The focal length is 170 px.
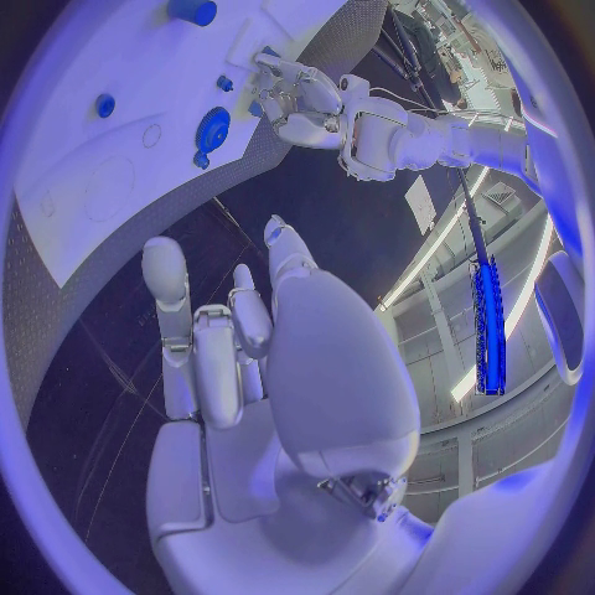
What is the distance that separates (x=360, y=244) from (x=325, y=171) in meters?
0.434

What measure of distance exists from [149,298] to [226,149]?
59.8 cm

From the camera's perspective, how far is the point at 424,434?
3.795 feet

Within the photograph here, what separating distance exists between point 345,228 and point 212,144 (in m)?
0.935

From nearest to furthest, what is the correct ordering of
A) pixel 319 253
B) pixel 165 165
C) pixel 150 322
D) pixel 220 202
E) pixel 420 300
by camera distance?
pixel 165 165
pixel 150 322
pixel 220 202
pixel 319 253
pixel 420 300

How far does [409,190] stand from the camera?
2.966 feet

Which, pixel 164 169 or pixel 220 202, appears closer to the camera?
pixel 164 169

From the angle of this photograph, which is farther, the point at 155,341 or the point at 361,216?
the point at 361,216

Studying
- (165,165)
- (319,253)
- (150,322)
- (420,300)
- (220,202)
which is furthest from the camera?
(420,300)

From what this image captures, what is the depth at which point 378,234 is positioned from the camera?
3.307 ft

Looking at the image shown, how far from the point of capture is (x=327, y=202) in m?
0.935

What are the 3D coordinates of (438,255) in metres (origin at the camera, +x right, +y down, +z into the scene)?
(2.749, -0.616, 2.407)

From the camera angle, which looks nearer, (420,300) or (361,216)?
(361,216)

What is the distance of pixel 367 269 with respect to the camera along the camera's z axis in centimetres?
108.4

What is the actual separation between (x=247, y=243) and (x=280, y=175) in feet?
1.223

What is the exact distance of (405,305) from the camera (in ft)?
8.587

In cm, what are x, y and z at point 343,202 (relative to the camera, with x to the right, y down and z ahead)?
(31.7, -46.3, 93.7)

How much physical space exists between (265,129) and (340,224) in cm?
74.5

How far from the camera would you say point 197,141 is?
0.172 m

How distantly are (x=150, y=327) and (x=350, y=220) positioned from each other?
1153 mm

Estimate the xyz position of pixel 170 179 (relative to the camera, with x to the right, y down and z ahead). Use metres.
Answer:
(-0.177, -0.137, 0.181)

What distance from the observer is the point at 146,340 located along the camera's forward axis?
20.23 inches

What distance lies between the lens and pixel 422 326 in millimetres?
2330
